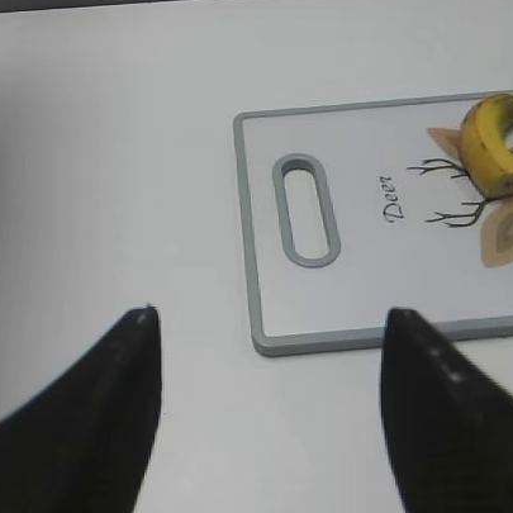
How much further along its pointing direction must the tool tip go to reach the level of the banana in inches?
=> 12.4
can u tell if the banana is left or right of gripper
=> right
